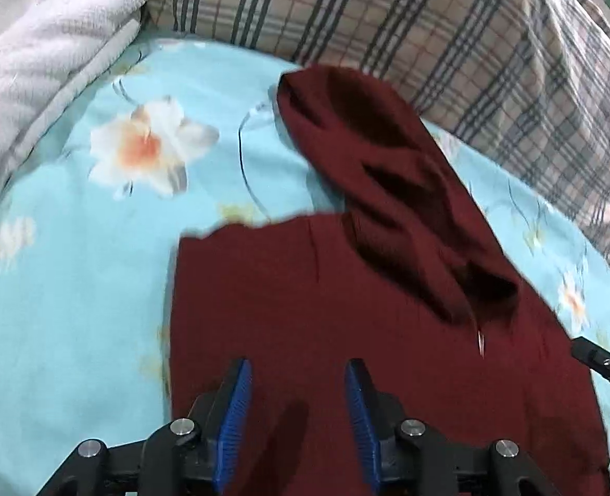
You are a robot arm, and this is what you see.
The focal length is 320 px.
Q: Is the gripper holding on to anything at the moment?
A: No, its jaws are open and nothing is gripped between them.
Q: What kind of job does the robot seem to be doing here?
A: Handling or folding cloth on a bed
Q: Please tell me whether the spot located at column 356, row 308 or the light blue flowered bed sheet located at column 43, row 272 is farther from the camera.
A: the spot located at column 356, row 308
Q: distance from camera to the spot located at column 460, row 27? A rough figure will do. Write numbers in words.
A: twenty-seven centimetres
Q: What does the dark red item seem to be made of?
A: Soft woven or knit fabric
Q: How far from the camera would you say point column 177, row 429 is? A rough figure will do. Write numbers in words.
A: seven centimetres
Q: So how far is the light blue flowered bed sheet located at column 43, row 272 from the spot located at column 356, row 308? A rough figure will do. Write numbers in words.
A: nineteen centimetres
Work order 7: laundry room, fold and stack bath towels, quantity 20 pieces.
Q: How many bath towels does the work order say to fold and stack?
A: 20 pieces
